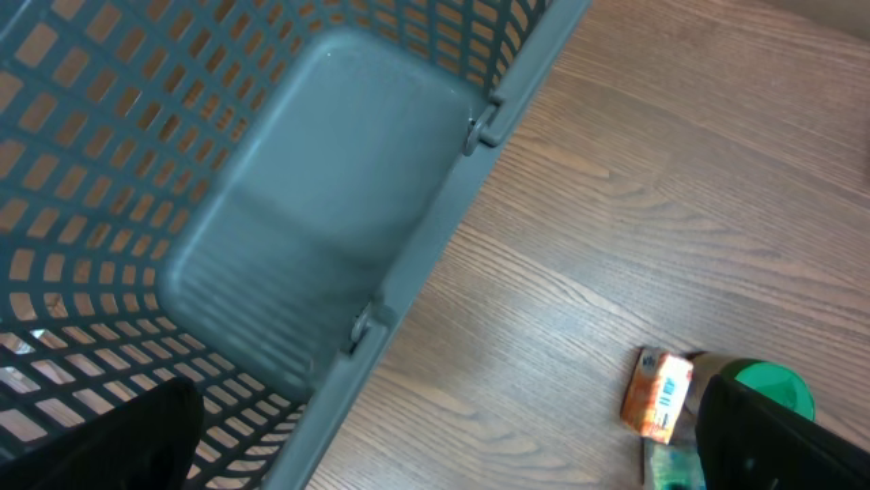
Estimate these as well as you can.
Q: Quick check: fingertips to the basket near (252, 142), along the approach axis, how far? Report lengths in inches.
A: About 15.5 inches.
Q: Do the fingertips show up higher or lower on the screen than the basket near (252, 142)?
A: Lower.
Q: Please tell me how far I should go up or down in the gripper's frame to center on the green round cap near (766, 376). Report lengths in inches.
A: Down: 6.9 inches.
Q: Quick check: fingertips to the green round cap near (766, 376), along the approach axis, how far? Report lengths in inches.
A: About 7.8 inches.
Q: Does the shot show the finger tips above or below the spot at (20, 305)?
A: Below.
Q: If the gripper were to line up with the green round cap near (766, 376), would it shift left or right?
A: Right.
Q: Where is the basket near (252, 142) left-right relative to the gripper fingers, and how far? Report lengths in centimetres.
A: Left: 19.5 centimetres.
